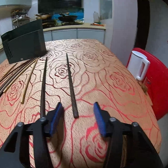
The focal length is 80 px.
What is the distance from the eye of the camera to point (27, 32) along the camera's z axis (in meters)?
0.22

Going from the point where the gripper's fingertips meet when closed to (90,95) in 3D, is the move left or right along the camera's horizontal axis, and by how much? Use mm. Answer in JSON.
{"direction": "right", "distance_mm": 20}

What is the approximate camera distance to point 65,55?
0.28m

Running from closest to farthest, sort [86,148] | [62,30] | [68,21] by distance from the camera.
[86,148] → [62,30] → [68,21]

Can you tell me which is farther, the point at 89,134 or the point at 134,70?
the point at 134,70

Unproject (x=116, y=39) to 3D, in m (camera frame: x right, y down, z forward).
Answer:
(0.372, -0.494, 0.736)

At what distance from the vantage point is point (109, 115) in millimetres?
90

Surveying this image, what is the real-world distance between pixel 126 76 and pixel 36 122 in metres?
0.22

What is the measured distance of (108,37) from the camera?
0.83 m

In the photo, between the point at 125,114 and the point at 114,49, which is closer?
the point at 125,114

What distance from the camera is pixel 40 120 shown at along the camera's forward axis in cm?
6.9

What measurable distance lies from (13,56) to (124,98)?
0.44 meters

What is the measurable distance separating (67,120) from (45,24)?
1370mm

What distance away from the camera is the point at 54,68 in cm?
21.2

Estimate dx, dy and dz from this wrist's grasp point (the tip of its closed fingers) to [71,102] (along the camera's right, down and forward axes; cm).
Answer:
(-1.3, -0.6, 0.4)

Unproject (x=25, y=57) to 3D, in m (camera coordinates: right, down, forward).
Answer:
(-0.249, -0.118, 0.259)

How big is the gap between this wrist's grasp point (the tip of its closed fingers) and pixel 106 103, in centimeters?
4.9

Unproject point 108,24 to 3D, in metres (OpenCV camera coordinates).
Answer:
(0.317, -0.727, 0.750)

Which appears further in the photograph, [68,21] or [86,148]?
[68,21]

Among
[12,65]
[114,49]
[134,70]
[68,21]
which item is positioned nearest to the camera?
[12,65]

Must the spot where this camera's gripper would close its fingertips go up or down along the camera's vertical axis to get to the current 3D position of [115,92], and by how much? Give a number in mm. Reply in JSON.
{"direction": "up", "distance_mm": 20}

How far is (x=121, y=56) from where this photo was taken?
87.6 centimetres

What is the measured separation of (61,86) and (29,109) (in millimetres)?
81

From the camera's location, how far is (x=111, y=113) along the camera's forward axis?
0.392 ft

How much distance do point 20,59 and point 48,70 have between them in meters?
0.21

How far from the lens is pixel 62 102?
0.13 metres

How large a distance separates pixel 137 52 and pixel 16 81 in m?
0.73
